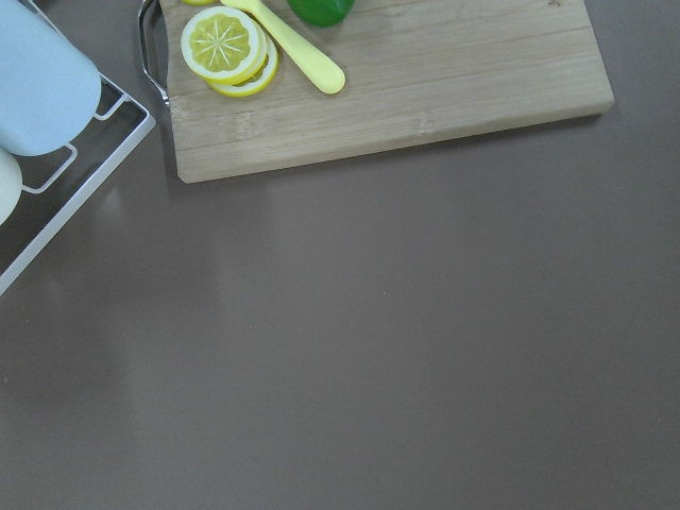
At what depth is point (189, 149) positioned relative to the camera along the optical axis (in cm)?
36.0

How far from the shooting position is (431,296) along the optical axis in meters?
0.353

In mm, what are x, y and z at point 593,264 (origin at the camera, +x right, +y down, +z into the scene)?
(183, 4, 358)

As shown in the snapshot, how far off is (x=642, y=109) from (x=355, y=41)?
226 millimetres

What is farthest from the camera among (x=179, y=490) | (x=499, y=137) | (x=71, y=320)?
(x=499, y=137)

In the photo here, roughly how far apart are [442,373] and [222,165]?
0.215 m

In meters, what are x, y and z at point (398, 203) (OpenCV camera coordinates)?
(0.043, -0.040, 0.366)

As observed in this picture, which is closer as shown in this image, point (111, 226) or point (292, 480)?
point (292, 480)

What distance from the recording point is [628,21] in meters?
0.392

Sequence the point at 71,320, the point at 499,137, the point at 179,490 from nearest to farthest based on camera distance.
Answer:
the point at 179,490, the point at 71,320, the point at 499,137

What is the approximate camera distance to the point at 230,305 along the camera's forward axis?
35.3 cm

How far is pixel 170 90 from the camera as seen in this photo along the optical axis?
14.46 inches

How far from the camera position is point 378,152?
0.373 metres

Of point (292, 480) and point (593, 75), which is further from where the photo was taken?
point (593, 75)

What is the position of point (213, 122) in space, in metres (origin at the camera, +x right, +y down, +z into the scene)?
(-0.093, -0.099, 0.363)

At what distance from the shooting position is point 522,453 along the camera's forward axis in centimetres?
33.4

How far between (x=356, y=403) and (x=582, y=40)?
31.5cm

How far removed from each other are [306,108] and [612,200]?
0.775 ft

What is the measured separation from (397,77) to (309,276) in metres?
0.161

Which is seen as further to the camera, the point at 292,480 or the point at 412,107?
the point at 412,107

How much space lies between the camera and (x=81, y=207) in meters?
0.367

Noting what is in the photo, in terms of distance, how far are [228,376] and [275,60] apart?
0.756 ft

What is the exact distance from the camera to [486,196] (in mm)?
367
